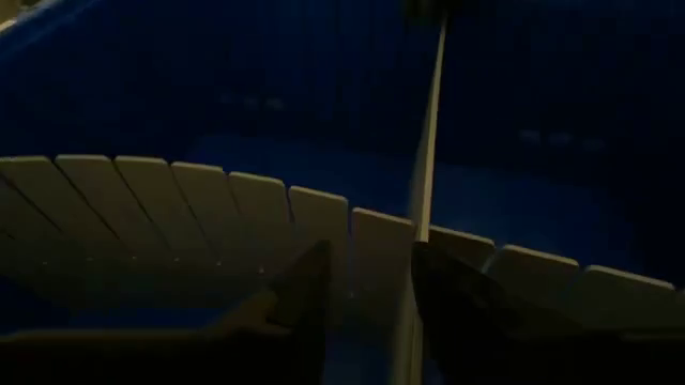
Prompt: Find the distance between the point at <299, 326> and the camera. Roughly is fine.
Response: It's about 6 cm away.

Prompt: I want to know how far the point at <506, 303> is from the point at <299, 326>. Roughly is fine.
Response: Straight line: 4 cm.

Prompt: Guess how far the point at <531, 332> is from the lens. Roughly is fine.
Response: Its depth is about 6 cm.

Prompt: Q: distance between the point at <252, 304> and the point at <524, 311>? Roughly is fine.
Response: About 5 cm apart.

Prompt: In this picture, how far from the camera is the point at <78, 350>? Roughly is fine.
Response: It's roughly 3 cm from the lens.

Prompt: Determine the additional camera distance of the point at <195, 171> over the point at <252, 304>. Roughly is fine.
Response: Something like 7 cm.

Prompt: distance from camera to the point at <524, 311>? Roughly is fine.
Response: Around 6 cm.

